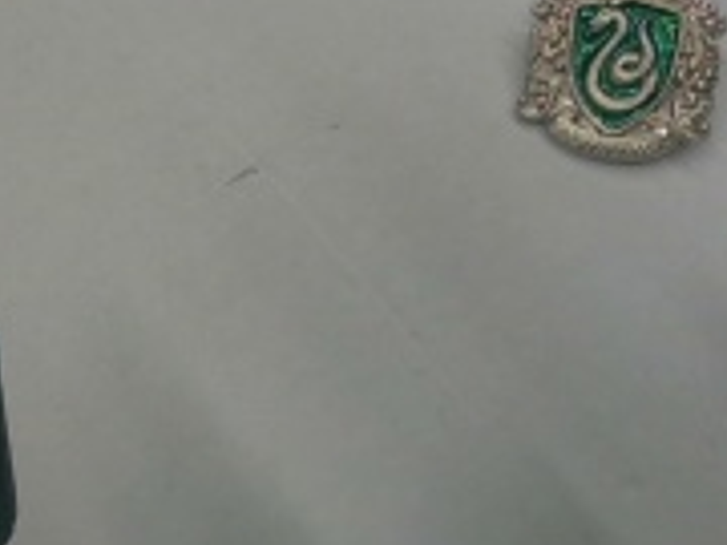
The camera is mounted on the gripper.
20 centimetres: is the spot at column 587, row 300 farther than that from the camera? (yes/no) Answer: no
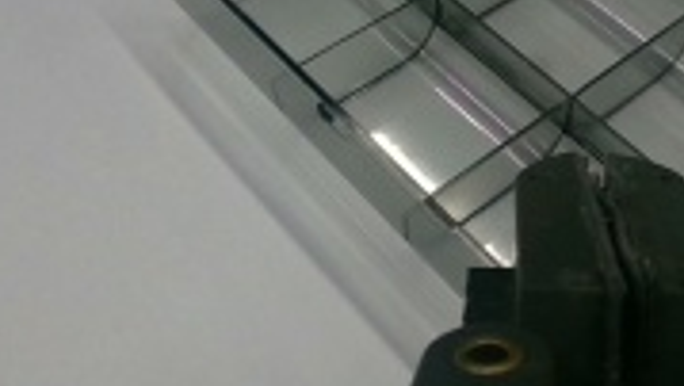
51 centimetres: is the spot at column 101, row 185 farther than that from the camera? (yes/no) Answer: no
